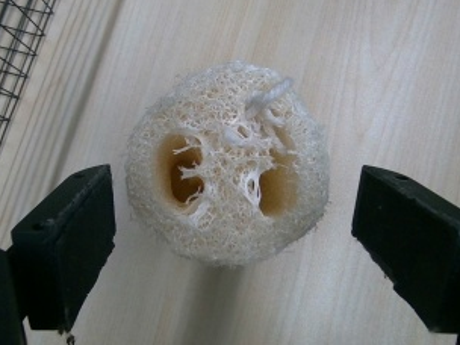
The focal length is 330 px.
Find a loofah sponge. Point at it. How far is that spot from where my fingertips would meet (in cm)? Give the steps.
Where the fingertips would meet: at (235, 182), depth ≈ 11.2 cm
Loofah sponge: at (226, 164), depth ≈ 9.5 cm
Ahead = object depth − fingertip depth = 9.5 − 11.2 = -1.7 cm
Right of the fingertips ≈ -0.4 cm
Down from the fingertips ≈ -0.6 cm
Distance = √(ahead² + right² + down²) = √((-1.7)² + (-0.4)² + (-0.6)²) = 1.8 cm
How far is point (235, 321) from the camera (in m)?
0.164
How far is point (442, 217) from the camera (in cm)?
6.8
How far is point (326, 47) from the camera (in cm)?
18.1
